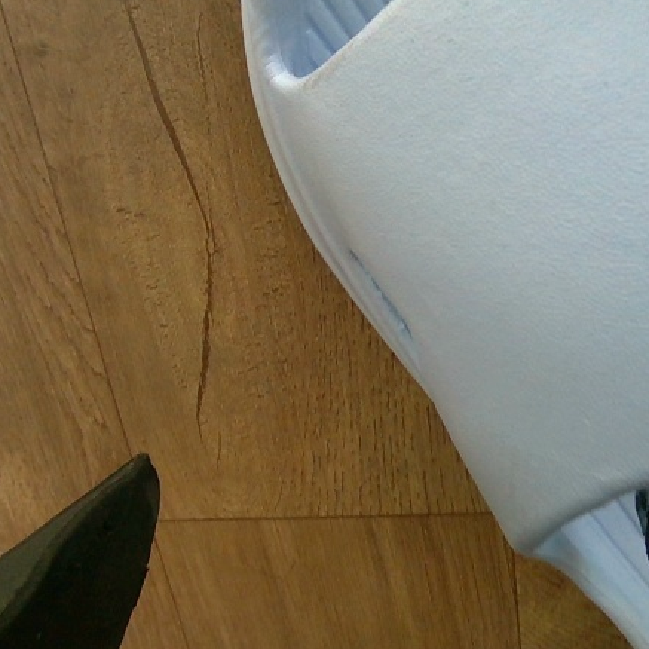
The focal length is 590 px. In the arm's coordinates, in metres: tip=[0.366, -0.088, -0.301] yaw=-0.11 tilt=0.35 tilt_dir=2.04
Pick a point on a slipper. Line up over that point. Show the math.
Slipper: pixel (579, 239)
Going straight down, the gripper lands at: (412, 393)
Gap right in the image: about 0.023 m
Gap up in the image: about 0.041 m
Image right, in the arm's axes = (cos(yaw), sin(yaw)) = (cos(-0.11), sin(-0.11)) = (0.994, -0.110)
Image up, in the arm's axes = (-sin(yaw), cos(yaw)) = (0.110, 0.994)
Move = gap right * image right + gap up * image up = 0.023 * (0.994, -0.110) + 0.041 * (0.110, 0.994) = (0.027, 0.038) m
Target = tip + move = (0.366, -0.088) + (0.027, 0.038) = (0.393, -0.050) m
Length of the move = sqrt(0.027^2 + 0.038^2) = 0.047 m
Lined up to begin with (within 0.02 m)? 0.047 >= 0.02, so no
